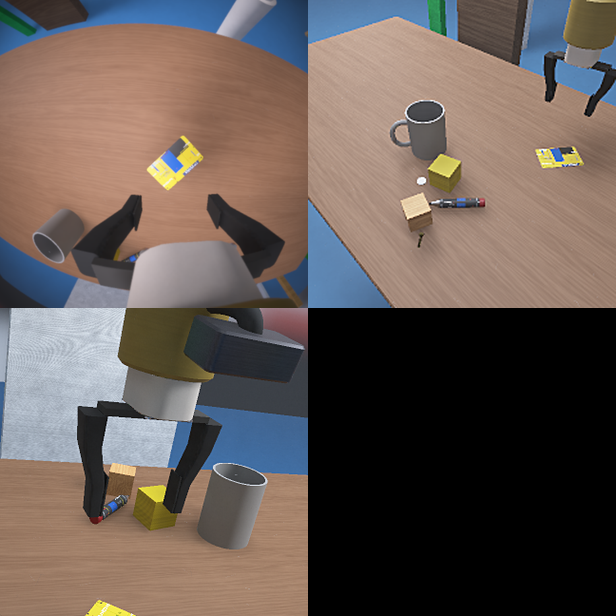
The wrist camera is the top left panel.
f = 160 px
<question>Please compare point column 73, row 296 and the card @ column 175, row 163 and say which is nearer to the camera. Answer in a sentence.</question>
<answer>Between point column 73, row 296 and the card @ column 175, row 163, the one that comes first in depth is the card @ column 175, row 163.</answer>
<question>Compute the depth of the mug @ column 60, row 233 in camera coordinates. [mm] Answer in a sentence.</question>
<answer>In camera coordinates, the mug @ column 60, row 233 has a depth of 222 millimetres.</answer>
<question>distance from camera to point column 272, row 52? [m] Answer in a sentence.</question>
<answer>Point column 272, row 52 has a depth from the camera of 0.900 metres.</answer>
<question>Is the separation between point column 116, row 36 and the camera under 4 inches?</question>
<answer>no</answer>
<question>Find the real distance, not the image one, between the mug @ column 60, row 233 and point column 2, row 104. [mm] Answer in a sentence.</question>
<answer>Measured point to point, the mug @ column 60, row 233 and point column 2, row 104 are 368 millimetres apart.</answer>
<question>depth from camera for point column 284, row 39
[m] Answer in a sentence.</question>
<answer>Point column 284, row 39 is at a depth of 0.847 metres.</answer>
